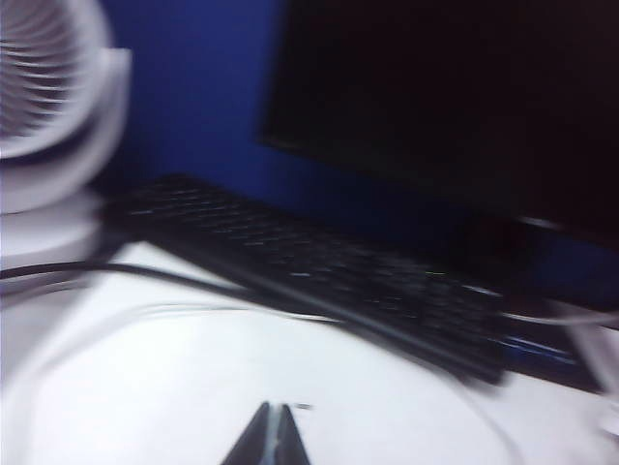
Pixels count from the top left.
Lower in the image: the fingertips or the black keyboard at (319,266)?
The fingertips
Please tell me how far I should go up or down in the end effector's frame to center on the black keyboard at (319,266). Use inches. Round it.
Down by 7in
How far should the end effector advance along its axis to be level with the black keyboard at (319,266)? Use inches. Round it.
13in
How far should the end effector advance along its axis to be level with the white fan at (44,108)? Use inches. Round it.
12in
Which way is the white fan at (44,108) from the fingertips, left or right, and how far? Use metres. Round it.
Left by 0.23m
